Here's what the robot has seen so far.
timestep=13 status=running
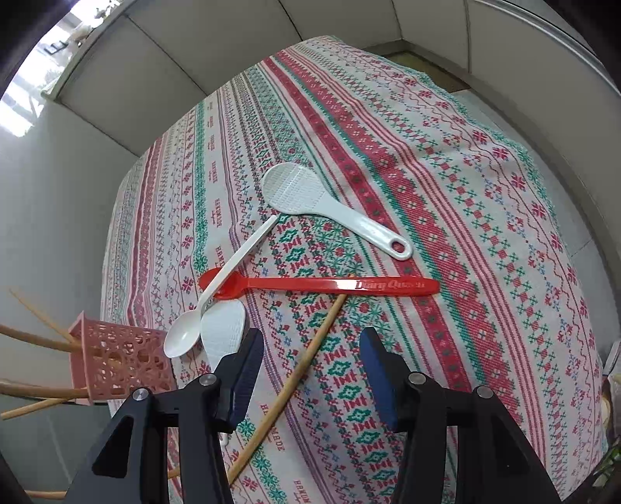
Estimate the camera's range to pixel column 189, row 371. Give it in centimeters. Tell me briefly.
Roughly 19.5 cm.

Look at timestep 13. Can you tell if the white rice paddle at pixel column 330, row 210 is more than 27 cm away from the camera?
no

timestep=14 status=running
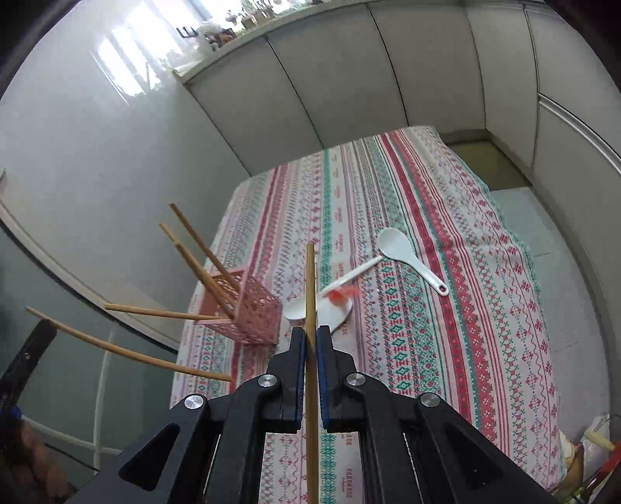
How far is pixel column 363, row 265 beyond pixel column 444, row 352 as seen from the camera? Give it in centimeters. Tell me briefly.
Pixel column 363, row 265 is farther by 10.3 cm.

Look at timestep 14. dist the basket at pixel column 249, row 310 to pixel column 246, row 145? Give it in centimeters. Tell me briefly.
Straight line: 99.1 cm.

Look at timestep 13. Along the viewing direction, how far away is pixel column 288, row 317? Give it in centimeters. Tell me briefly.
I'd estimate 17.3 cm.

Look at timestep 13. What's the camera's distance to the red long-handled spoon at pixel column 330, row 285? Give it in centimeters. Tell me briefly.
Its depth is about 16.4 cm.

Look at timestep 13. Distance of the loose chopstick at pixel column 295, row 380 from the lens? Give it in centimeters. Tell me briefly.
It's roughly 15.9 cm from the lens.

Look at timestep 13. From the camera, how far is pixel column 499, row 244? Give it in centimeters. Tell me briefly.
It's 12.9 cm away.

